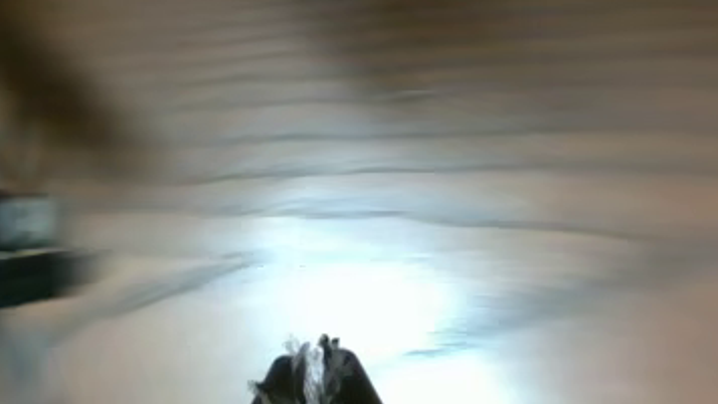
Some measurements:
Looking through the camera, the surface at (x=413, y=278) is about 16.4 centimetres away.
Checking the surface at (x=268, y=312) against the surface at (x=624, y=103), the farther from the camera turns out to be the surface at (x=268, y=312).
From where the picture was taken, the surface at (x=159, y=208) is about 16.5 centimetres away.
